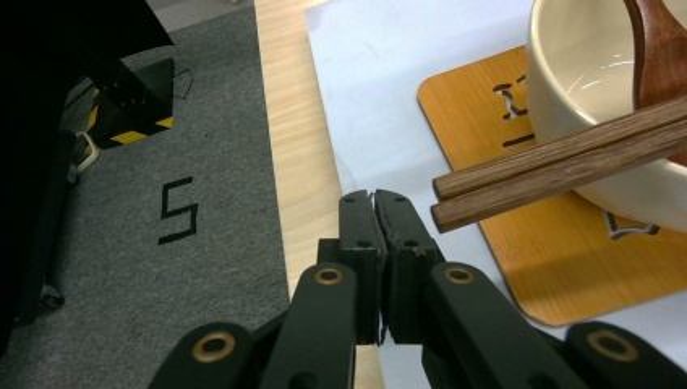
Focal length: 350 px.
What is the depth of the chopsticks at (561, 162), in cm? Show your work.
Real span: about 1.2 cm
Edges: (554, 142), (570, 188)
Span in pixels = sqrt((570 - 554)^2 + (188 - 142)^2) = 49 px
Distance from the camera = focal length * real span / span in pixels = 350 * 1.2 / 49 = 8.6 cm
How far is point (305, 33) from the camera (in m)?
0.281
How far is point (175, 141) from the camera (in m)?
1.151
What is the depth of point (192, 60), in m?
1.336
